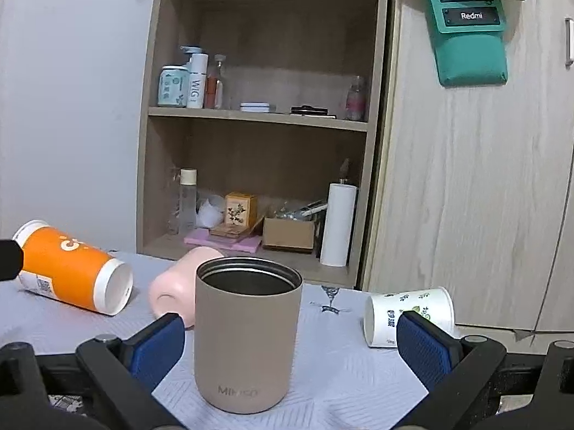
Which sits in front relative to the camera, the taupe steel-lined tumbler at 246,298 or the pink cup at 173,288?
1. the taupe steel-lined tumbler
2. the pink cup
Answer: 1.
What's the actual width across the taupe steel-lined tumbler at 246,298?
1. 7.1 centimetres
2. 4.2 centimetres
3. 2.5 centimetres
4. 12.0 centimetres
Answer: 1.
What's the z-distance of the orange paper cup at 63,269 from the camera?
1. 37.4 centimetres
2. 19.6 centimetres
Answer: 1.
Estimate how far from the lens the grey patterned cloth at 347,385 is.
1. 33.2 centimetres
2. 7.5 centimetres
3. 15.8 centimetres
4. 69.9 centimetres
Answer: 1.
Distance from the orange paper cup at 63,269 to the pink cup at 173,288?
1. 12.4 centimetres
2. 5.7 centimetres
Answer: 1.
